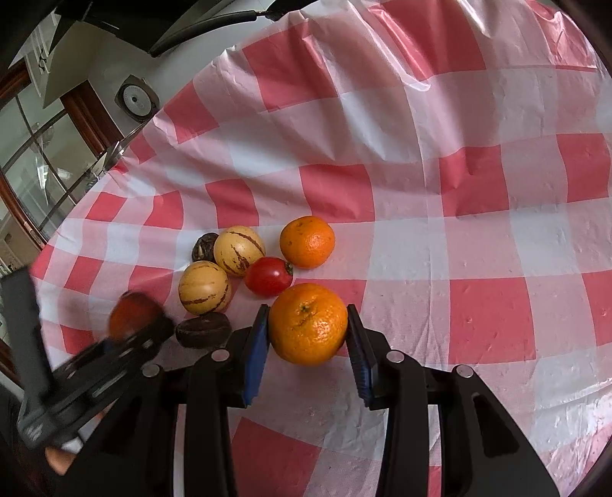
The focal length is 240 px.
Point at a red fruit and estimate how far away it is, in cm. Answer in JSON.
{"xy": [268, 276], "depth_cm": 16.1}
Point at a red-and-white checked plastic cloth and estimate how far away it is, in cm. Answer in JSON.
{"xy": [447, 132], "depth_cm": 11.9}
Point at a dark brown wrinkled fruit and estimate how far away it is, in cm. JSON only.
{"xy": [209, 330], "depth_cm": 14.7}
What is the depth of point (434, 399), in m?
0.06
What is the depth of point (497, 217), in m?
0.13
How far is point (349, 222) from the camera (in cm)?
19.7
